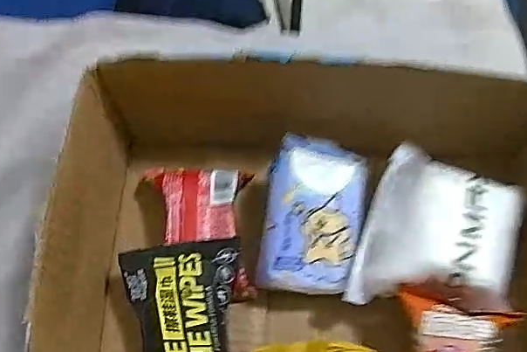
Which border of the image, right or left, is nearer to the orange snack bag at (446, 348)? Right
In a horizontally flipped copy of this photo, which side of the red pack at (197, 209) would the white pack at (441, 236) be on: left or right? Left
